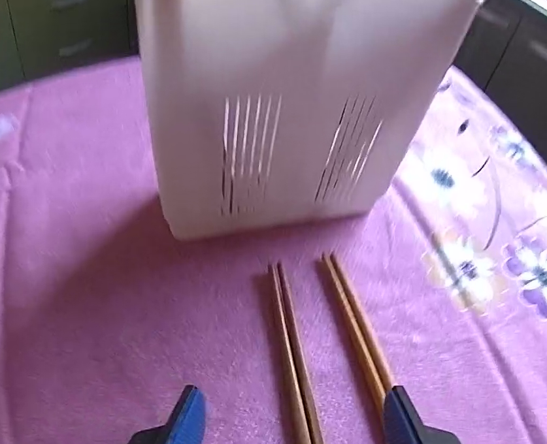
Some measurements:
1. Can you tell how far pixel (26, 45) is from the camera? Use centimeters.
Close to 128.1 centimeters.
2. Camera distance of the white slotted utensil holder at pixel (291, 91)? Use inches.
I'd say 6.4 inches.
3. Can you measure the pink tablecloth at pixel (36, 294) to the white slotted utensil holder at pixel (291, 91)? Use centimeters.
17.2 centimeters or so.
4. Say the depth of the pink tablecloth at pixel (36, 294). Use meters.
It's roughly 0.198 meters from the lens.
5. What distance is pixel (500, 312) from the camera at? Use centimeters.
22.5 centimeters, roughly.
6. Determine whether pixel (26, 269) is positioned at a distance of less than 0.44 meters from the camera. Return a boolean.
true
